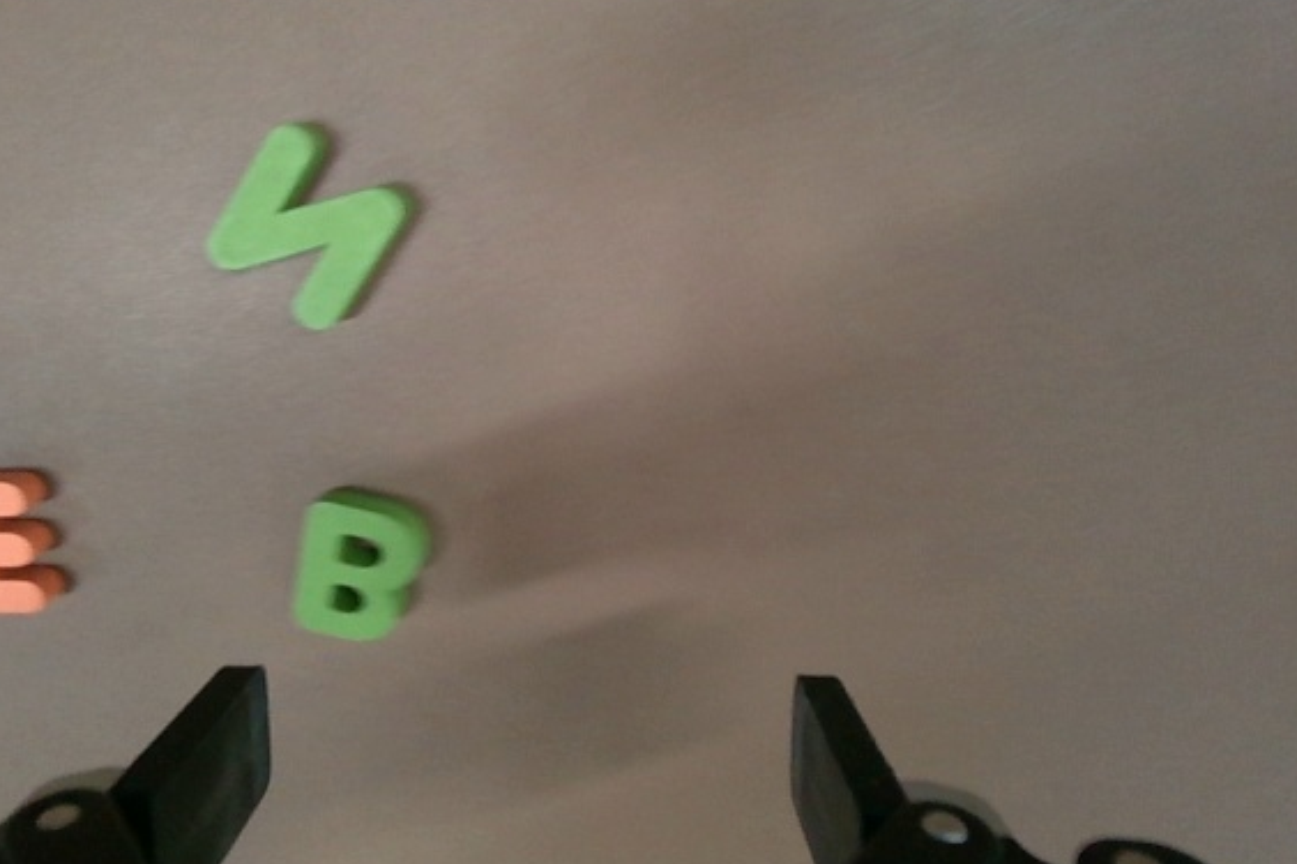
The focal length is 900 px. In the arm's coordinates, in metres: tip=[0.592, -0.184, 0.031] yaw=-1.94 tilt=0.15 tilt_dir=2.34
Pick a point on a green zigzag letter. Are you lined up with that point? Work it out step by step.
Green zigzag letter: pixel (266, 226)
Where the gripper would land: (551, 622)
Offset right in the picture ≈ -0.053 m
Offset up in the picture ≈ 0.089 m
Picture right, in the arm's axes = (cos(yaw), sin(yaw)) = (cos(-1.94), sin(-1.94)) = (-0.361, -0.933)
Picture up, in the arm's axes = (-sin(yaw), cos(yaw)) = (0.933, -0.361)
Move = offset right · picture right + offset up · picture up = -0.053 · (-0.361, -0.933) + 0.089 · (0.933, -0.361) = (0.102, 0.017) m
New position = tip + move = (0.592, -0.184) + (0.102, 0.017) = (0.694, -0.167) m
Distance to move = √(0.102² + 0.017²) = 0.103 m
Lined up (within 0.02 m)? 0.103 ≥ 0.02, so no
